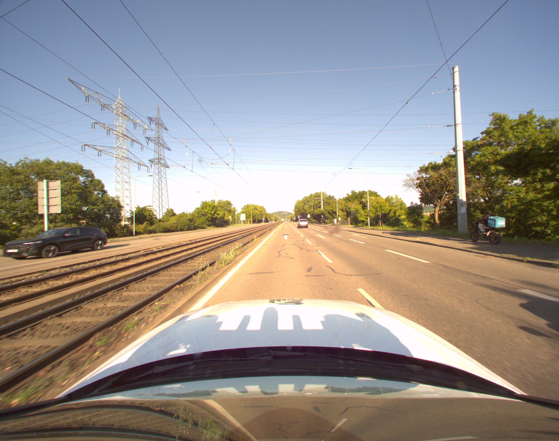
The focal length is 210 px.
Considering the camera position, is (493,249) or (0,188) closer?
(493,249)

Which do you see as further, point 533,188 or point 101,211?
point 101,211

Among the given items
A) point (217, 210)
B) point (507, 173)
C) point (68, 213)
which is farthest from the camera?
point (217, 210)

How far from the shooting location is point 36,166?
79.1ft

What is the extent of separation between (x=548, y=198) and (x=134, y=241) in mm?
30355

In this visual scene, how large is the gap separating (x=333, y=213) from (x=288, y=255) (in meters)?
44.3

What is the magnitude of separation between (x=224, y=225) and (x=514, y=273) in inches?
2851

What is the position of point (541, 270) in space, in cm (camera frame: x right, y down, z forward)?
(717, 140, 580)

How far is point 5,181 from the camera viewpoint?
2526cm

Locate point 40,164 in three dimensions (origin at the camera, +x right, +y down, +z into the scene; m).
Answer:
(-29.57, -6.59, 25.49)

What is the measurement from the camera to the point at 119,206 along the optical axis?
3428cm

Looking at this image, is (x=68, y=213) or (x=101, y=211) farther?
(x=101, y=211)

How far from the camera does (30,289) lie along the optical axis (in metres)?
5.70

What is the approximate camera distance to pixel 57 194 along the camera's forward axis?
19.5 m

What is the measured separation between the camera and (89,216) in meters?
27.9

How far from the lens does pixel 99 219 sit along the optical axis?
29869mm

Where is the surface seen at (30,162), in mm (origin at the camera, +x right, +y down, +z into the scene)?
(-28834, -6443, 23811)

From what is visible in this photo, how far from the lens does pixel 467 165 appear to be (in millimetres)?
16612

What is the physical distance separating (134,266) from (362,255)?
901 centimetres

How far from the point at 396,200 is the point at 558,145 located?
72.6m

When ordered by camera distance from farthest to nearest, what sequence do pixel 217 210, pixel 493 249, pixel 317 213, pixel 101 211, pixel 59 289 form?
pixel 317 213
pixel 217 210
pixel 101 211
pixel 493 249
pixel 59 289

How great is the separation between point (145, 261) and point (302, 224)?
30.9m

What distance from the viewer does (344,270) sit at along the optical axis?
6.15m
